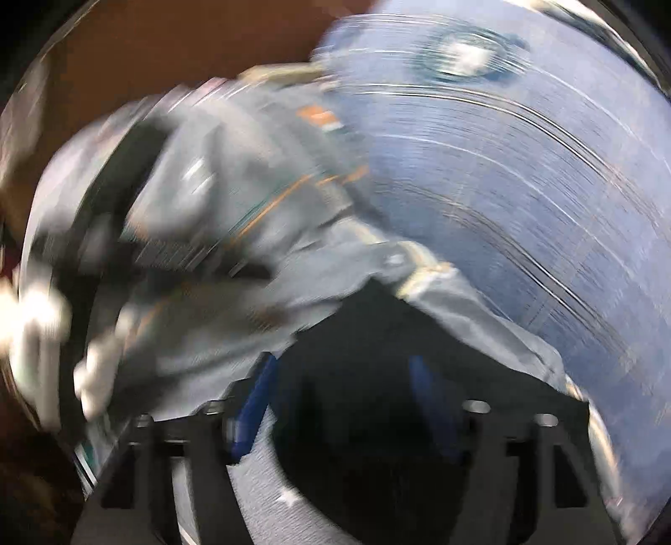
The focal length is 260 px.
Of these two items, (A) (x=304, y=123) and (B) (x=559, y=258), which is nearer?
(B) (x=559, y=258)

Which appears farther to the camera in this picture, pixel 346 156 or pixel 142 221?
pixel 346 156

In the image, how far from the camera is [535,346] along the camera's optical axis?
0.761 ft

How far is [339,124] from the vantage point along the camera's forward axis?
1.064ft

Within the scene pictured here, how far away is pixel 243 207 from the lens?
0.271 metres

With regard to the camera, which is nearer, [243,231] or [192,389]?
[192,389]

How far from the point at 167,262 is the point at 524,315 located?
1.083 feet

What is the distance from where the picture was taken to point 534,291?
22.5 centimetres

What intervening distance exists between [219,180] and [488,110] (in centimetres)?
31.9

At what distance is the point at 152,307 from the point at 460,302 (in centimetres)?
32.5

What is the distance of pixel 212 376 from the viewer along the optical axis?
0.585 feet

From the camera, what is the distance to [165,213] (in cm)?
21.8

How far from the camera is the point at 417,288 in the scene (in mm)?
266

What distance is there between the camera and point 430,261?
0.967ft

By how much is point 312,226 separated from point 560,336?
12.86 inches

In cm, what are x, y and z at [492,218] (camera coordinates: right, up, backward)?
(16.6, 7.6, -24.1)

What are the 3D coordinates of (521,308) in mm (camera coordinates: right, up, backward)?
(203, -23, -238)
